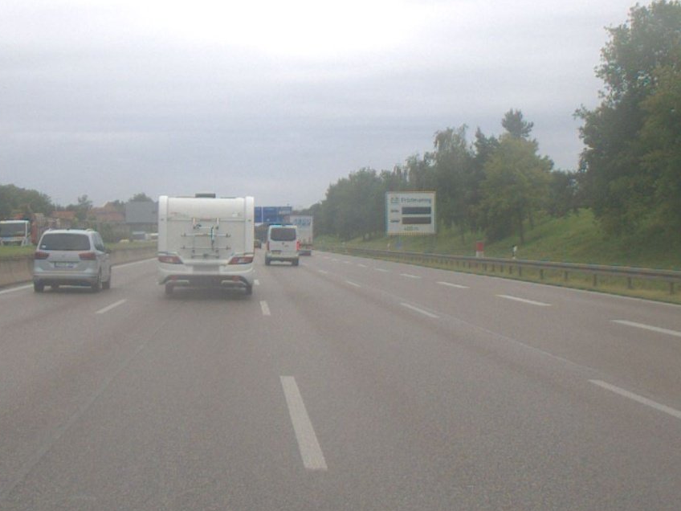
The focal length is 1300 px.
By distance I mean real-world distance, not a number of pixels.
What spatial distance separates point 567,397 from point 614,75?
202ft

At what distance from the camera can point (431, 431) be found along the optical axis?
1060 centimetres

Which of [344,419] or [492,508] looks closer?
[492,508]

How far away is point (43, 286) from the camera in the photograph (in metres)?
34.4

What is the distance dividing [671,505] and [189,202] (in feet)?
81.5

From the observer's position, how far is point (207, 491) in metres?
7.86

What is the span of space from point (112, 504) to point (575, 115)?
67.0 metres

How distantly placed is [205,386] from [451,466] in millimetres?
5005

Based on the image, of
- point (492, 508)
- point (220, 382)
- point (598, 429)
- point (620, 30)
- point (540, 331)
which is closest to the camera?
point (492, 508)

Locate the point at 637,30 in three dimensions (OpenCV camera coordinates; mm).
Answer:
(16064, -11667, 71389)

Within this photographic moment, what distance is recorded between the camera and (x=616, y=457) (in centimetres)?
952

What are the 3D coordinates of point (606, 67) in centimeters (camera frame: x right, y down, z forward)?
(1463, -990, 7244)

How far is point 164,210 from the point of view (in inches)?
1244

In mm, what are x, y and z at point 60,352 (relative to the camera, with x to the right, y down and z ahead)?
(-3709, 1224, 16985)

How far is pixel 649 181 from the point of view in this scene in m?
69.9

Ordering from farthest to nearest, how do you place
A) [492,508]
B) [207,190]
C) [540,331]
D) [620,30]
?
1. [620,30]
2. [207,190]
3. [540,331]
4. [492,508]

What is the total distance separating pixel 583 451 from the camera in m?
9.67

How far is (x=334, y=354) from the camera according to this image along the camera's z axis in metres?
17.3

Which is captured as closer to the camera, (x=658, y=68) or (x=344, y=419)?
(x=344, y=419)

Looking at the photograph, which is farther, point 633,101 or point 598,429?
point 633,101

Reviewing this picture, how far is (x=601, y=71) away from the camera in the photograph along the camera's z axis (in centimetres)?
7232

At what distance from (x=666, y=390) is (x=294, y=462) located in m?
6.12

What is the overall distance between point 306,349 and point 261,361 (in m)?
1.90
